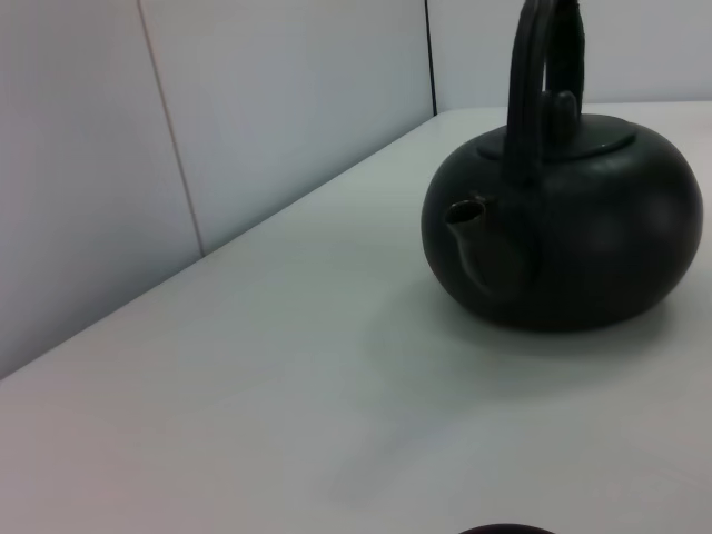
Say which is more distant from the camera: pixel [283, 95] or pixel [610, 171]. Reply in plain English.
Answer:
pixel [283, 95]
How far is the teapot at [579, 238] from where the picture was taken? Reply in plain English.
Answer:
Around 0.295 m.
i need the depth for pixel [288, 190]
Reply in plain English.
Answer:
Pixel [288, 190] sits about 0.607 m away.
